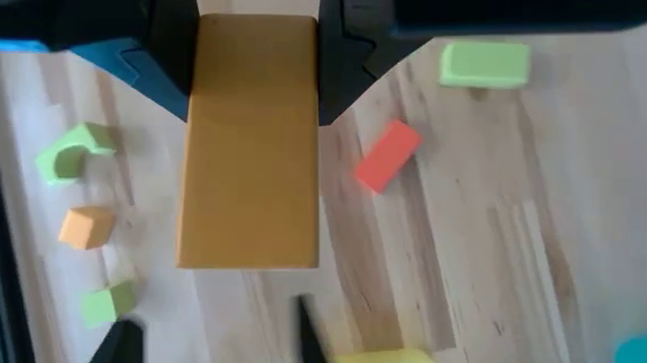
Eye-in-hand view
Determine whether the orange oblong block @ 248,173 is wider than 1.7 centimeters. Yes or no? yes
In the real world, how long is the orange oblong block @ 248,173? 5.9 centimeters
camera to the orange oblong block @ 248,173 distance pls 7.8 centimeters
